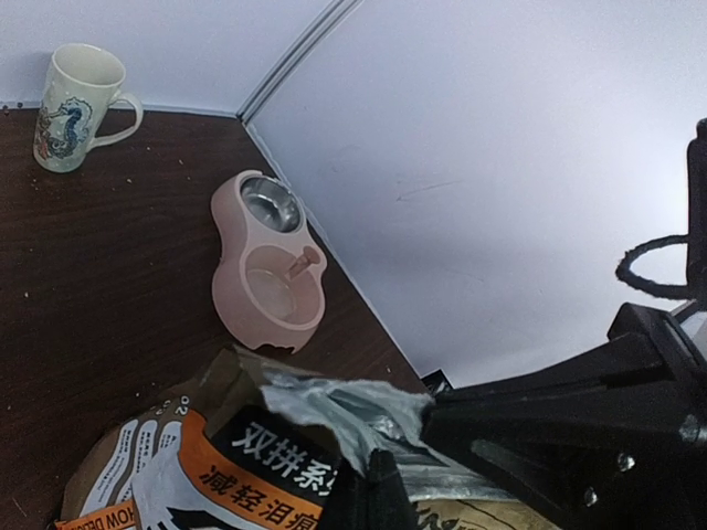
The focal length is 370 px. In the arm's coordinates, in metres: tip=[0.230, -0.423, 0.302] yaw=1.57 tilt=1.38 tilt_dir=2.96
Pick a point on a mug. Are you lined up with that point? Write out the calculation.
Mug: pixel (70, 99)
Spot straight below the gripper: (282, 494)
Error right in the image ≈ -0.273 m
Error up in the image ≈ 0.286 m
Image right, in the arm's axes = (cos(yaw), sin(yaw)) = (cos(1.57), sin(1.57)) = (0.001, 1.000)
Image up, in the arm's axes = (-sin(yaw), cos(yaw)) = (-1.000, 0.001)
Move = error right · image right + error up · image up = -0.273 · (0.001, 1.000) + 0.286 · (-1.000, 0.001) = (-0.286, -0.273) m
New position = tip + move = (0.230, -0.423) + (-0.286, -0.273) = (-0.056, -0.696) m
Distance to move = √((-0.286)² + (-0.273)²) = 0.395 m
Lined up (within 0.02 m)? 0.395 ≥ 0.02, so no
